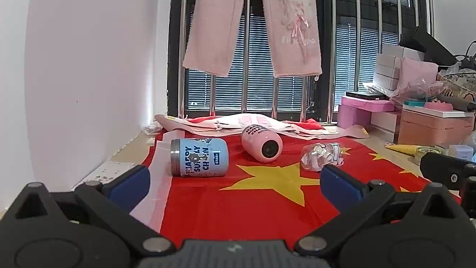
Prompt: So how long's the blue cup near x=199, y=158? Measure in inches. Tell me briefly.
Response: 4.4 in or so.

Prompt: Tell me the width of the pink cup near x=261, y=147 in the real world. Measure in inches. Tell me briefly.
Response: It's about 2.9 in across.

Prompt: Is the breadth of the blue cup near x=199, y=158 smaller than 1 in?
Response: nope

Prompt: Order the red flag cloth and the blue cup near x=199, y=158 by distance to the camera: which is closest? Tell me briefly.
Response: I'd say the red flag cloth.

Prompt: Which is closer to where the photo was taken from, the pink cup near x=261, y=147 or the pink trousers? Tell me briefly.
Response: The pink cup is closer.

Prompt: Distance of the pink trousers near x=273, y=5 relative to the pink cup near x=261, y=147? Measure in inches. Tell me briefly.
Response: 24.0 in or so.

